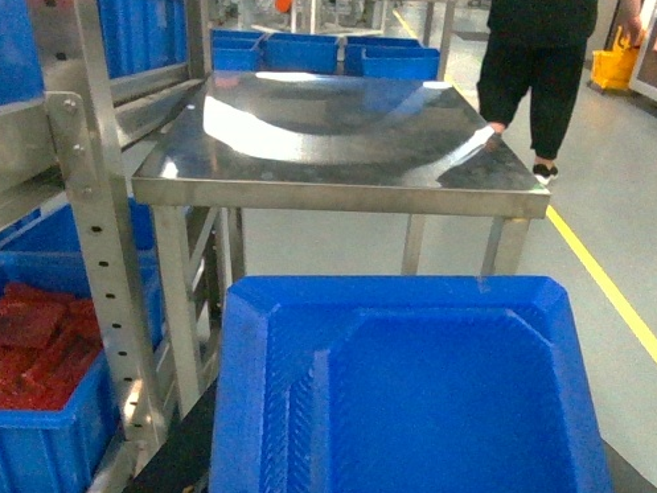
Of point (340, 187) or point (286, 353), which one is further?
point (340, 187)

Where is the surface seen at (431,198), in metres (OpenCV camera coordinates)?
(0.137, -0.063, 0.716)

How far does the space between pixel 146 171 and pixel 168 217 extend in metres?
0.066

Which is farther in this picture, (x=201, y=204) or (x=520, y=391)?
(x=201, y=204)

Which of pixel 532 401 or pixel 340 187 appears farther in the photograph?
pixel 340 187

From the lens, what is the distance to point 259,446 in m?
0.061

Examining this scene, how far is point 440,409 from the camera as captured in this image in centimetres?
6.3

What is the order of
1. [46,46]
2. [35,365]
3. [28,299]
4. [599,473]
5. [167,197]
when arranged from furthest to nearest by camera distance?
[28,299], [35,365], [167,197], [46,46], [599,473]

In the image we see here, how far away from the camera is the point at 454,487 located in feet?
0.198

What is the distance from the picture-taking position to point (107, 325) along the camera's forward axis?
711 millimetres

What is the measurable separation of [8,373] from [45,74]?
22.36 inches

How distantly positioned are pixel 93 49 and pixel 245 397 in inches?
23.10

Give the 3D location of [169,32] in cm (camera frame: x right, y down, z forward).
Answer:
(-33.9, -45.8, 115.5)

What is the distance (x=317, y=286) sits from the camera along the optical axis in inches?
2.72

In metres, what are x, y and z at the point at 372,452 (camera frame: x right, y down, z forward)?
(0.005, 0.024, 0.061)

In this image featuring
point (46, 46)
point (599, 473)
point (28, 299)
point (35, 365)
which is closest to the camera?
point (599, 473)

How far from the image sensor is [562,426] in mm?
60

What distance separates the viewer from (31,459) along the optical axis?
712 millimetres

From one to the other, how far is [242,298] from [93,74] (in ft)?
1.891

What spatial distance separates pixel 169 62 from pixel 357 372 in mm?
1225

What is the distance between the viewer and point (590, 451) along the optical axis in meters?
0.061

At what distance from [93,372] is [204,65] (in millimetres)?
699

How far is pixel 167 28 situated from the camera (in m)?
1.133
